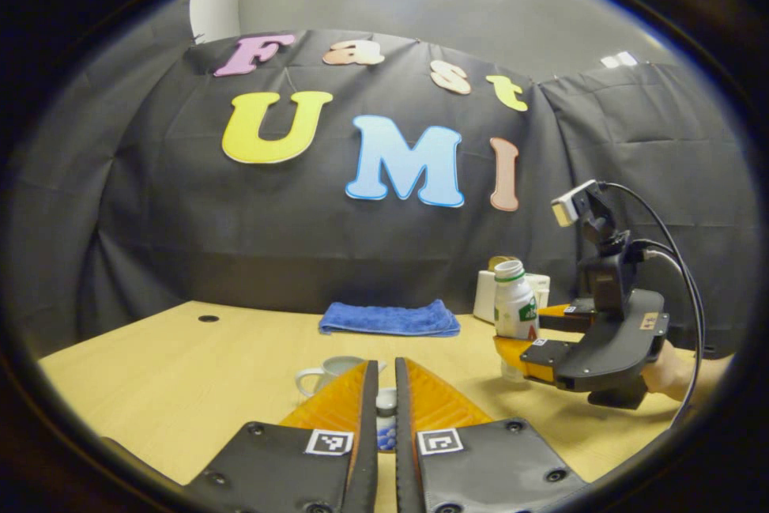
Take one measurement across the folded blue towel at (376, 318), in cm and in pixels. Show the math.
True size: about 35.3 cm
Edge pixels: (322, 318), (455, 318)
Size in pixels = 455 - 322 = 133 px
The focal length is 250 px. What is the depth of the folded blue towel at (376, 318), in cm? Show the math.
Distance from the camera = focal length * true size / size in pixels = 250 * 35.3 / 133 = 66.4 cm
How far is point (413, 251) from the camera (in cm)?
75.2
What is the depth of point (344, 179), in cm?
70.9
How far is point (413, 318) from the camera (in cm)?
65.3
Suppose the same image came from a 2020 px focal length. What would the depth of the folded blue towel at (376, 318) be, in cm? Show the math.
Distance from the camera = focal length * true size / size in pixels = 2020 * 35.3 / 133 = 536.1 cm
